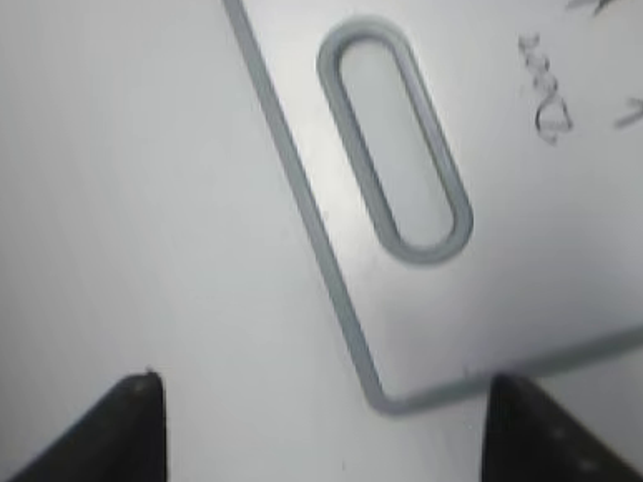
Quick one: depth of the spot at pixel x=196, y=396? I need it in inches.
14 in
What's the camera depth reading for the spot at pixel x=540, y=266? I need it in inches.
13 in
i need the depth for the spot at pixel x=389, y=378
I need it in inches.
13 in
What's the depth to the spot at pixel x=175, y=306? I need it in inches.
14 in
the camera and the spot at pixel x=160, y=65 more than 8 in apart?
yes
